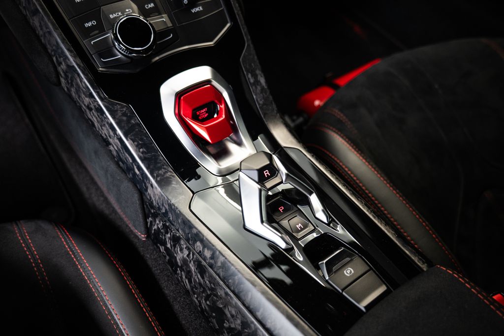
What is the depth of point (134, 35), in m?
0.411
